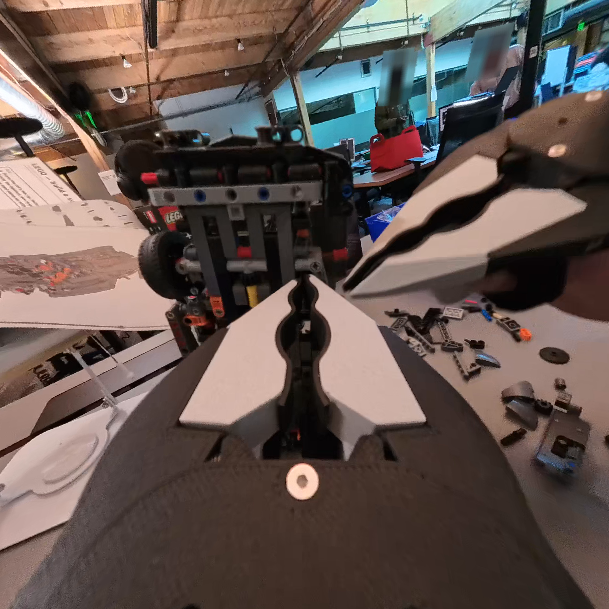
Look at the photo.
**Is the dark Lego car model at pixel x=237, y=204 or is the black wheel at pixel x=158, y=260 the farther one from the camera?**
the black wheel

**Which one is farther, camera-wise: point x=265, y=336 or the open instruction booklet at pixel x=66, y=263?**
the open instruction booklet at pixel x=66, y=263

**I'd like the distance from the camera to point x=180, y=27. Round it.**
around 415 cm

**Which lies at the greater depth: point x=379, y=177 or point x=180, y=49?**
point x=180, y=49

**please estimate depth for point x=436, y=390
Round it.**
around 7 cm

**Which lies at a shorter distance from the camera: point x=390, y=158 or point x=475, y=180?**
point x=475, y=180

